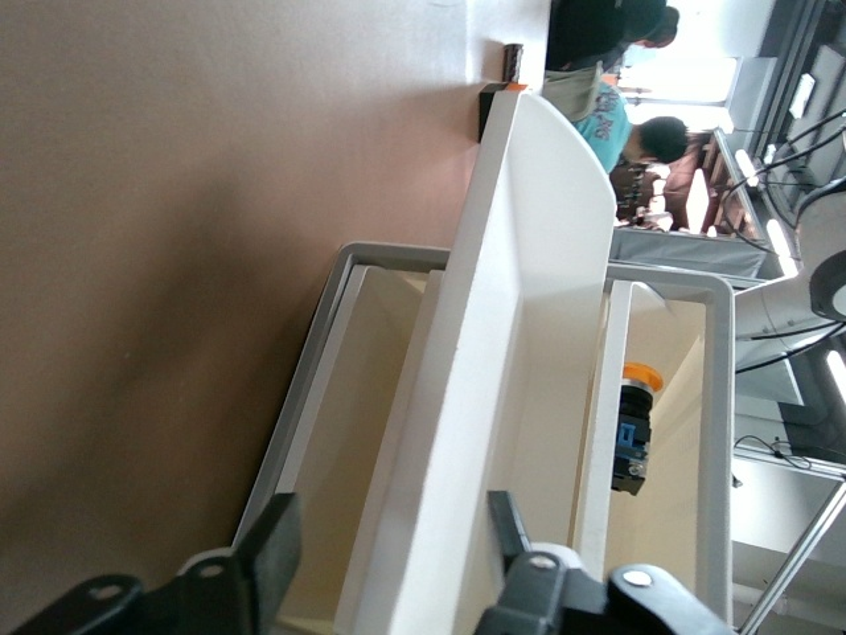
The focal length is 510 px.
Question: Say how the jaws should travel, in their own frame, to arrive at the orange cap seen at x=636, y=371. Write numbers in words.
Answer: right by six inches; up by one inch; forward by seven inches

